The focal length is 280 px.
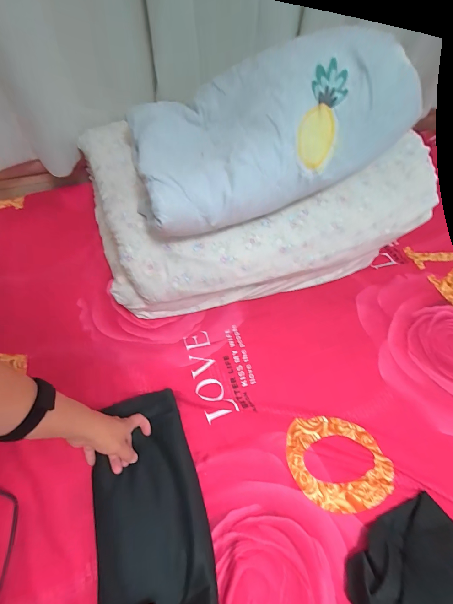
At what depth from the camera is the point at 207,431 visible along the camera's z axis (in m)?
0.52

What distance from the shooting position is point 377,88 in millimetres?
474

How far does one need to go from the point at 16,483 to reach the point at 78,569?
0.537 ft

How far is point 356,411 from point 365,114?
545mm

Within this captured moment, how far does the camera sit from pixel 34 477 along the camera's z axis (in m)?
0.46

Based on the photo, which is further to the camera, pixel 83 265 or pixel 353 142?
pixel 83 265

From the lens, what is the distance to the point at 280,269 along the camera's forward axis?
1.826ft

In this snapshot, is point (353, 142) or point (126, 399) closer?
point (353, 142)

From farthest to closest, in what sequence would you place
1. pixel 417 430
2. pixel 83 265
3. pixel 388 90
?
pixel 83 265, pixel 417 430, pixel 388 90

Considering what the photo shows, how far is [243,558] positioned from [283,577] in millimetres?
65

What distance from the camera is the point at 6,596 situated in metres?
0.39

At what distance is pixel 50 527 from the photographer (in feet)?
1.41

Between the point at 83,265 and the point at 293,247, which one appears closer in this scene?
the point at 293,247

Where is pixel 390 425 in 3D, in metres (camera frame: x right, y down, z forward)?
(0.325, 0.244, 0.558)

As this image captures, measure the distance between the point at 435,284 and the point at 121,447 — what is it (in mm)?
805

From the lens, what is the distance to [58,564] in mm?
412

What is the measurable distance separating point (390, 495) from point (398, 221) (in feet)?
1.67

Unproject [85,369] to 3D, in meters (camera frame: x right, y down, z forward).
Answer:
(-0.281, 0.135, 0.562)

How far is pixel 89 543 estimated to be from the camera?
0.43 m

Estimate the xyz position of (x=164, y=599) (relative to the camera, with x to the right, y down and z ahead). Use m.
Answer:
(-0.088, 0.421, 0.400)

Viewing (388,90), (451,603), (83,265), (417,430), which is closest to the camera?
(451,603)

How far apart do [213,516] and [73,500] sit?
22.4 centimetres

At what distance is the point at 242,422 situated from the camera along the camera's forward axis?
20.57 inches
